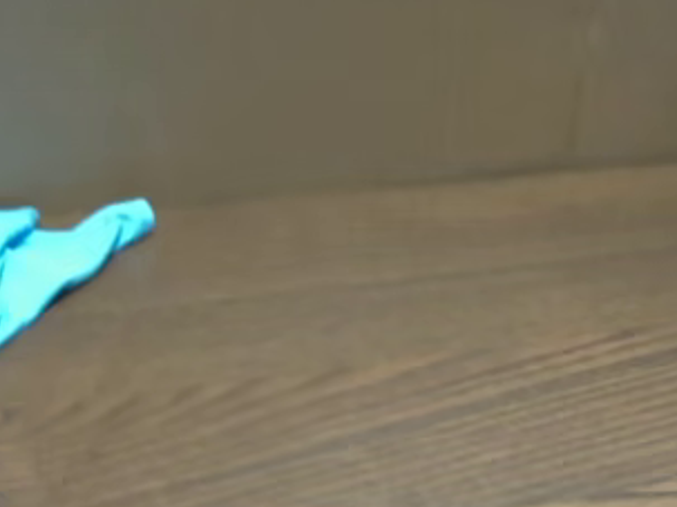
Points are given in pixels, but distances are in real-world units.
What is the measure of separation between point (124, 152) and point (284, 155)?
5.08 inches

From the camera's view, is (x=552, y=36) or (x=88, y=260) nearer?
(x=88, y=260)

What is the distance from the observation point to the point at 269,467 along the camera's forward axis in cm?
34.3

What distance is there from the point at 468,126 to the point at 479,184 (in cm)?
5.2

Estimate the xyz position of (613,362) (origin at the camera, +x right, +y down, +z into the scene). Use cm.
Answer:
(15.8, 6.3, 41.3)

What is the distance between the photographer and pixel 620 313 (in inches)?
18.07

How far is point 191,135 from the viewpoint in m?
0.586

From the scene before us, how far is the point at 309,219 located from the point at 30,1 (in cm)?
25.4

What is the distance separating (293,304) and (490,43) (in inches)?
11.38

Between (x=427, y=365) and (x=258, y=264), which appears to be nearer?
(x=427, y=365)

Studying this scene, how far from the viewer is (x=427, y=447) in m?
0.354

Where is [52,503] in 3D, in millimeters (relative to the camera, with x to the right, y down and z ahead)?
(-128, 112, 324)

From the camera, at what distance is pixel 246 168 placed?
2.006ft

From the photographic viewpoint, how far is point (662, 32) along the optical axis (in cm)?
63.6

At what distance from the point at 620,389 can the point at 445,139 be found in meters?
0.307

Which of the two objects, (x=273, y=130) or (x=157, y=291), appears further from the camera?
(x=273, y=130)

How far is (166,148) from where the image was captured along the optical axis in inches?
23.10

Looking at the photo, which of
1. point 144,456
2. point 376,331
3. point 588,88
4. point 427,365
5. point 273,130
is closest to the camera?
point 144,456

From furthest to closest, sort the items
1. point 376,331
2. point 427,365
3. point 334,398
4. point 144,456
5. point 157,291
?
point 157,291, point 376,331, point 427,365, point 334,398, point 144,456

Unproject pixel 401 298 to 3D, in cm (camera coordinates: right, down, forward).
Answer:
(4.1, 3.0, 48.0)

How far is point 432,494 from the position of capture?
0.327 metres

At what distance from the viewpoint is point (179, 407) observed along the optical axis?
381 mm

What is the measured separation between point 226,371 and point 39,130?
0.274 m
